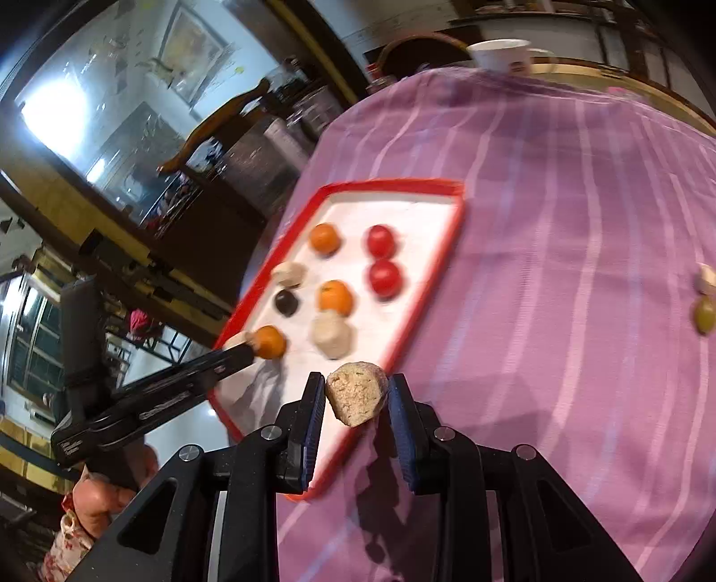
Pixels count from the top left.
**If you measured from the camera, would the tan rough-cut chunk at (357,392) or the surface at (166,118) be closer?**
tan rough-cut chunk at (357,392)

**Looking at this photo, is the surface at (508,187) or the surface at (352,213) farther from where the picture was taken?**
surface at (352,213)

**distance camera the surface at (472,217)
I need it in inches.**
8.9

